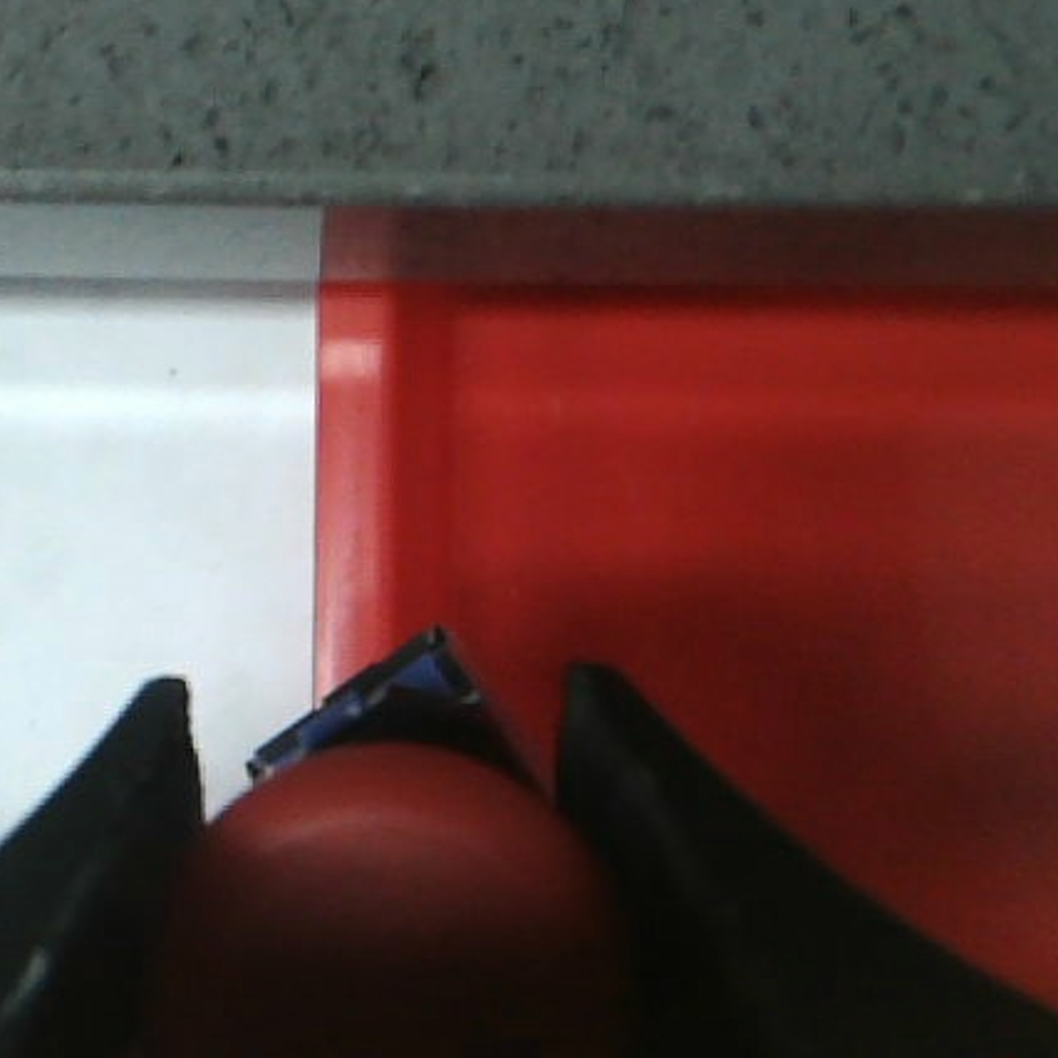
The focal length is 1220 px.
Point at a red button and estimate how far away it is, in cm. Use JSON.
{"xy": [397, 900], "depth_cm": 8.4}
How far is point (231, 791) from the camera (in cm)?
23.5
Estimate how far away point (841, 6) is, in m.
0.15
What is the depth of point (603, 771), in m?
0.10
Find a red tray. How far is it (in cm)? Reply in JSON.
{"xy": [776, 541], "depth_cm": 23.1}
